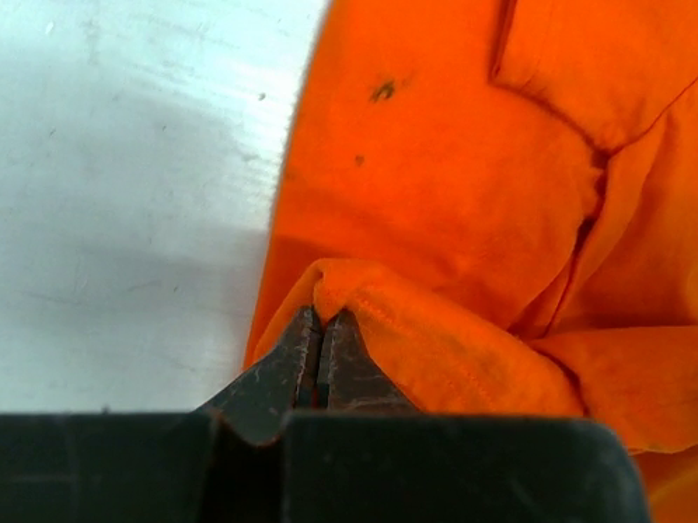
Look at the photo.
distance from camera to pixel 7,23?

16.3 cm.

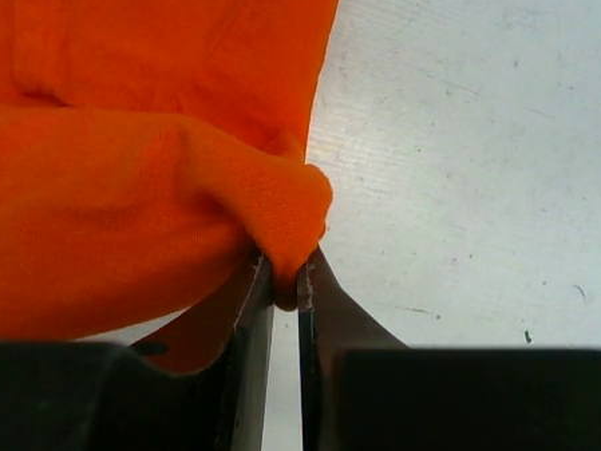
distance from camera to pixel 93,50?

25.2 cm.

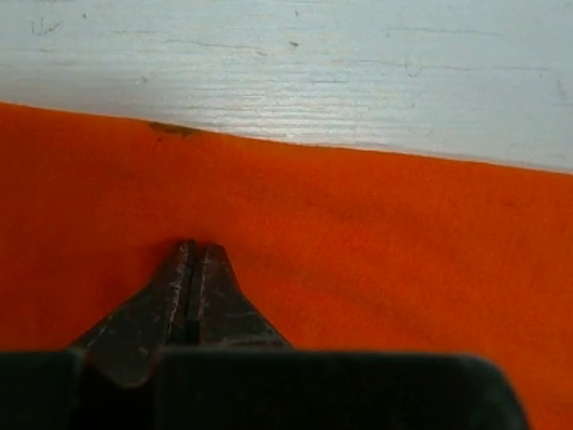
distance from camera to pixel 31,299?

14.3 cm.

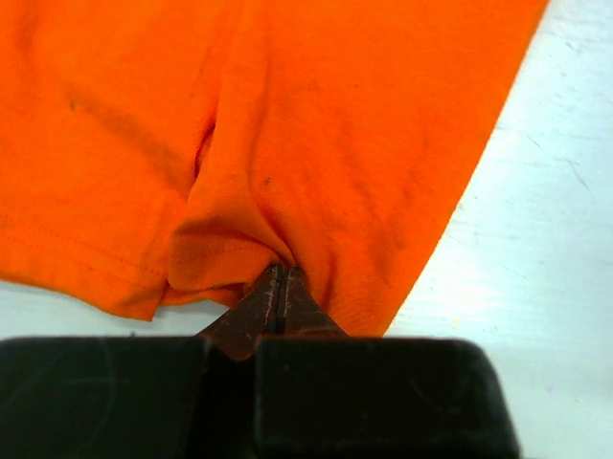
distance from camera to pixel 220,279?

14.0 cm.

